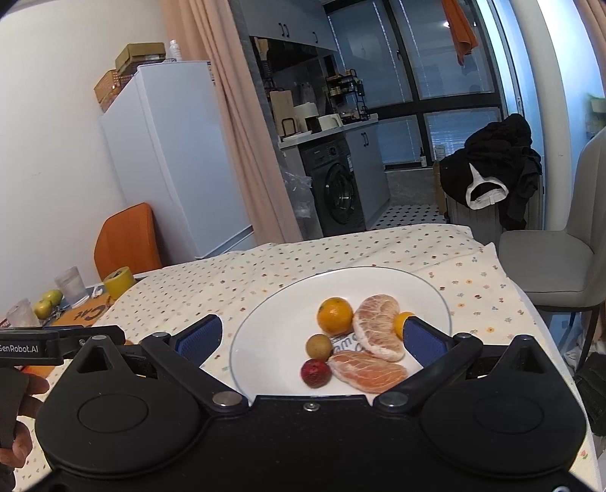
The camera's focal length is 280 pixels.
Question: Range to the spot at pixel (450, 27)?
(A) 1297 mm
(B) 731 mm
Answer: (A)

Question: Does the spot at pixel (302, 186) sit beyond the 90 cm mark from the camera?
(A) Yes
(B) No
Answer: (A)

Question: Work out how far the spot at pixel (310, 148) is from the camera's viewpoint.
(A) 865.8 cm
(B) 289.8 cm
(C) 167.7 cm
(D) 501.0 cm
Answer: (C)

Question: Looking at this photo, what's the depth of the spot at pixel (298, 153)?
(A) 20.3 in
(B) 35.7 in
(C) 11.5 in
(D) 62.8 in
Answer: (D)

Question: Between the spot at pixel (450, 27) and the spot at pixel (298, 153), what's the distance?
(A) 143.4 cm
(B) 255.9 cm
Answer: (A)

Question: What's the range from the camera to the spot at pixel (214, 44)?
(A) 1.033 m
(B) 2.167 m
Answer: (A)

